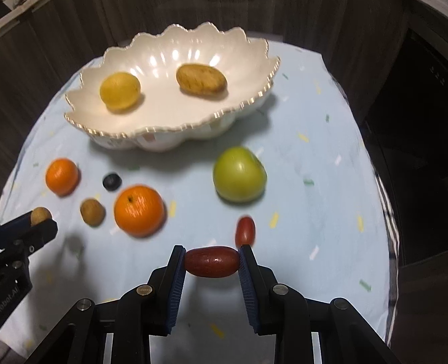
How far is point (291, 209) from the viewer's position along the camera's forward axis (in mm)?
192

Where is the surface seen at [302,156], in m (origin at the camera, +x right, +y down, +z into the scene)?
(0.089, -0.029, 0.221)

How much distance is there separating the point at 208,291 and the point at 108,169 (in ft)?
0.580

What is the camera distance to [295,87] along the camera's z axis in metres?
0.287

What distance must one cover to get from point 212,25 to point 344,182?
32.1 centimetres

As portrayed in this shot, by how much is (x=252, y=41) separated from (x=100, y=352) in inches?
13.94

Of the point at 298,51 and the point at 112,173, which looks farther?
the point at 298,51

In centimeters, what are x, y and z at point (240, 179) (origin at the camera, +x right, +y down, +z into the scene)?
(1.3, -0.2, 16.8)

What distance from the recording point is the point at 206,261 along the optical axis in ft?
0.340

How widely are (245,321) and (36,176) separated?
1.089 feet

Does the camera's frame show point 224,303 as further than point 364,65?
No

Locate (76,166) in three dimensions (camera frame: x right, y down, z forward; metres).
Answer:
(-0.181, -0.022, 0.209)

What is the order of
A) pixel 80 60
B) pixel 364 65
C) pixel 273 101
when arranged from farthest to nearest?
1. pixel 80 60
2. pixel 364 65
3. pixel 273 101

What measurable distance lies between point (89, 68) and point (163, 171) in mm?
225

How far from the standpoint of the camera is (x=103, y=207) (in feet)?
0.639

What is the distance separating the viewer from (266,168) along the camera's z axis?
21.5 cm

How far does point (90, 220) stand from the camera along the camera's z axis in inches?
6.78

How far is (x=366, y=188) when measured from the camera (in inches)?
7.75

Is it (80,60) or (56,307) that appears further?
(80,60)

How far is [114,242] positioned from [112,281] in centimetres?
3.9

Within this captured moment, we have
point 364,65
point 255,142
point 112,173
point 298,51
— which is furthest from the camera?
point 364,65

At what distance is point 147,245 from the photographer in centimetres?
17.5

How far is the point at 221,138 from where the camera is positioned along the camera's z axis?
0.776ft
